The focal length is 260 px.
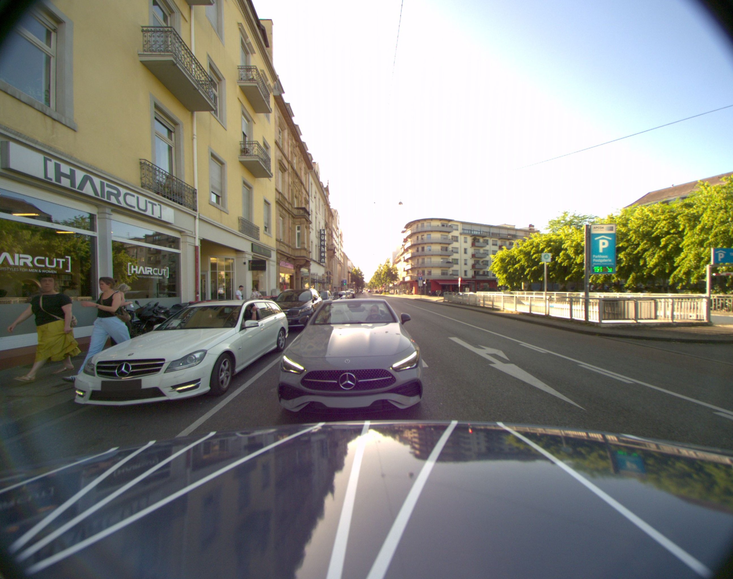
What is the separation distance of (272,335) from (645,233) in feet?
82.7

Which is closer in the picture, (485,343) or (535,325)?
(485,343)

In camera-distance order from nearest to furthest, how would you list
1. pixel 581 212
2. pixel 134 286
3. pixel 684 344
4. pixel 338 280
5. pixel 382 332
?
pixel 382 332, pixel 684 344, pixel 134 286, pixel 581 212, pixel 338 280

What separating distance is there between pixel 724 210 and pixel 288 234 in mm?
27961

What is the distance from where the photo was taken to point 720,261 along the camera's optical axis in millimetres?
9521

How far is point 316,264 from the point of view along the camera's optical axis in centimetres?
3461

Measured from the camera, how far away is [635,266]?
744 inches

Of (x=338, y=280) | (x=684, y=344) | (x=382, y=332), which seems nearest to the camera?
(x=382, y=332)

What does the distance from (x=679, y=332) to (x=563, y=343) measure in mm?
4553

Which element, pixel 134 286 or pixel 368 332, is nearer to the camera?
pixel 368 332

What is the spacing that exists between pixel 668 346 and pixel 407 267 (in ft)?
195

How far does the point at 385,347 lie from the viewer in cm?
350

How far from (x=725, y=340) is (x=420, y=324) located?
9.19 metres

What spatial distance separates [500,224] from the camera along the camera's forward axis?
256ft

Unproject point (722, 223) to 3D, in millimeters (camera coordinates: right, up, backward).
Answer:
(18472, 3598, -13409)

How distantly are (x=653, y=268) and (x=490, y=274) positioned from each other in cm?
5247

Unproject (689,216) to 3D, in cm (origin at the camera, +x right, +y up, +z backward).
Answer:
(1934, 452, -1547)

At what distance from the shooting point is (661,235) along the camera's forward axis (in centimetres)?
1695

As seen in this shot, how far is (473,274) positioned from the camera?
65752mm

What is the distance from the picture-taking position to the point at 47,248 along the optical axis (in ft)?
31.6

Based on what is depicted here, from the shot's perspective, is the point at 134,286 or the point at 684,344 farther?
the point at 134,286

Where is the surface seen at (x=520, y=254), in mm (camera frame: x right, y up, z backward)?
(18164, 4454, -30692)

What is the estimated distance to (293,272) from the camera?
23.3 meters
